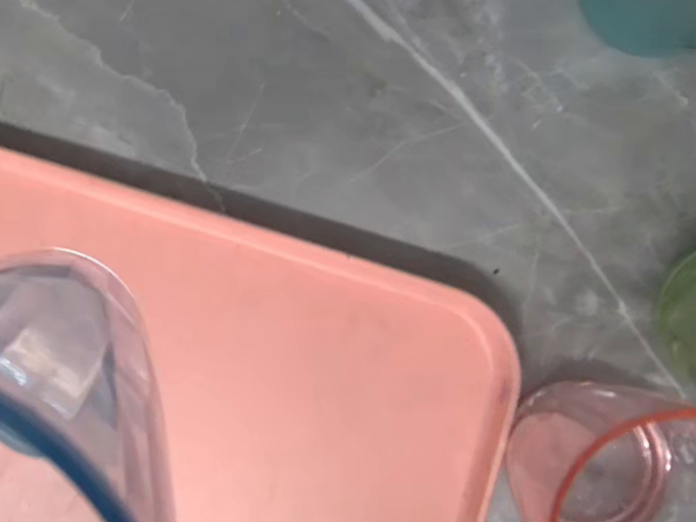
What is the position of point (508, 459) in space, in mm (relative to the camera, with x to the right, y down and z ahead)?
(60, 75, 327)

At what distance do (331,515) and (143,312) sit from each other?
0.119 meters

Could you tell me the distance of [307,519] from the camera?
32.9 cm

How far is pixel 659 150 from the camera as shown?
33.9 centimetres

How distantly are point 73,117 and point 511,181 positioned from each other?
202mm

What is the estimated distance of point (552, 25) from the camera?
33.3 centimetres

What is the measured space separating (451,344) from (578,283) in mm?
59

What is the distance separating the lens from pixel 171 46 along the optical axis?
316mm

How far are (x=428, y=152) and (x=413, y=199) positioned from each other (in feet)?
0.068

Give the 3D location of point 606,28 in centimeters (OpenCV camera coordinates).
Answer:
(10.1, -9.2, 32.3)

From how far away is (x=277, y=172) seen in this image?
323 millimetres

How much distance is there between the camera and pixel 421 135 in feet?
1.080

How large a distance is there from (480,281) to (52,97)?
214 mm

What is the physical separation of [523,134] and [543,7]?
53mm

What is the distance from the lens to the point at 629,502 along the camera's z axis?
1.125ft

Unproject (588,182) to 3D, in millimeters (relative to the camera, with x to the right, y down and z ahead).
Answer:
(96, -34, 337)

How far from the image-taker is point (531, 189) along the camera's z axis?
0.335m

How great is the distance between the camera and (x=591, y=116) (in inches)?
13.23
